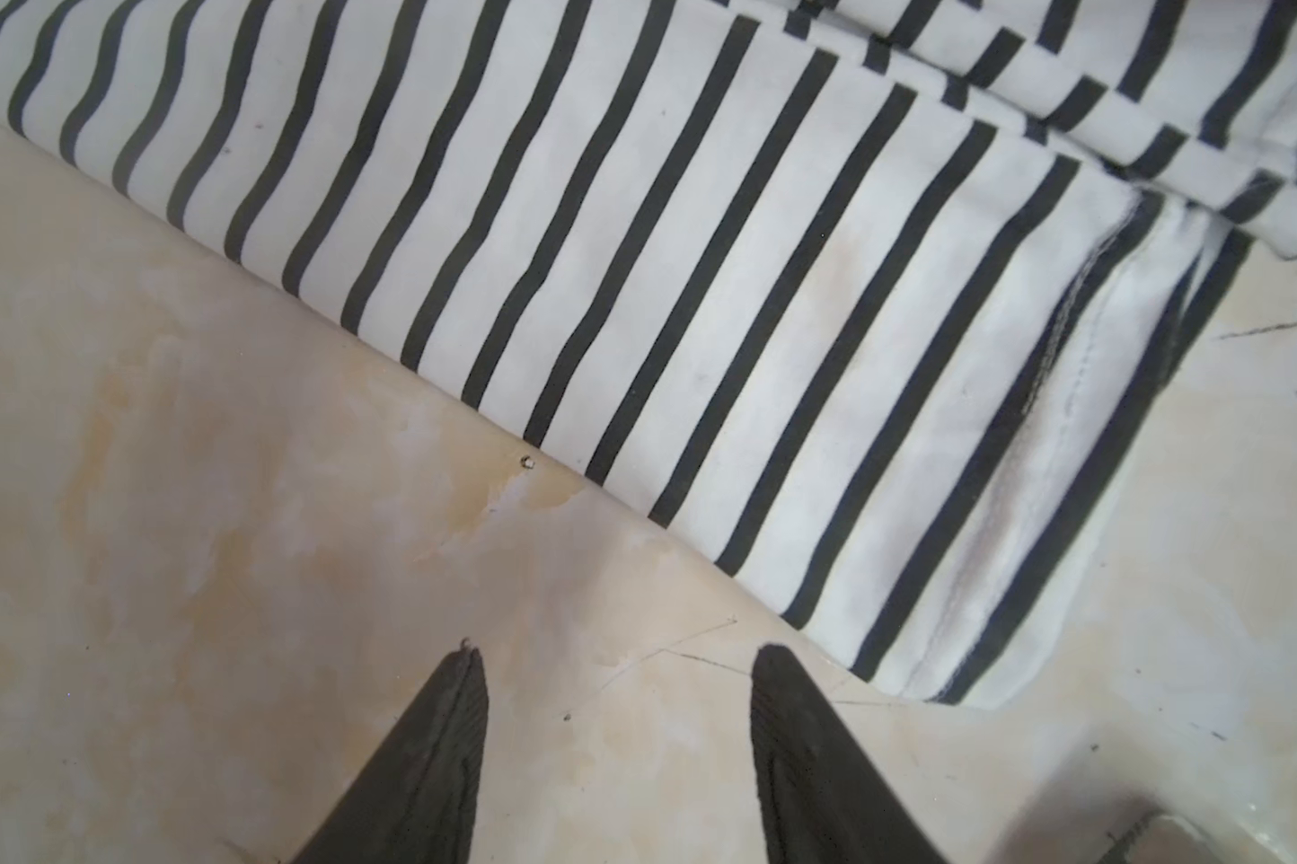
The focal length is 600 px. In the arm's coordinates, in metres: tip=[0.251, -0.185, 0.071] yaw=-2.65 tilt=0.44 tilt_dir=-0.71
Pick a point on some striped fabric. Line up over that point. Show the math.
Striped fabric: at (796, 154)
Going straight down, the gripper lands at: (642, 546)
Gap right in the image ≈ 0.038 m
Gap up in the image ≈ 0.092 m
Image right, in the arm's axes = (cos(yaw), sin(yaw)) = (cos(-2.65), sin(-2.65)) = (-0.882, -0.472)
Image up, in the arm's axes = (-sin(yaw), cos(yaw)) = (0.472, -0.882)
Move = gap right × image right + gap up × image up = 0.038 × (-0.882, -0.472) + 0.092 × (0.472, -0.882) = (0.010, -0.099) m
Goal = tip + move = (0.251, -0.185) + (0.010, -0.099) = (0.261, -0.284) m
Distance to move = √(0.010² + (-0.099)²) = 0.100 m
Lined up to begin with (within 0.02 m)? 0.100 ≥ 0.02, so no
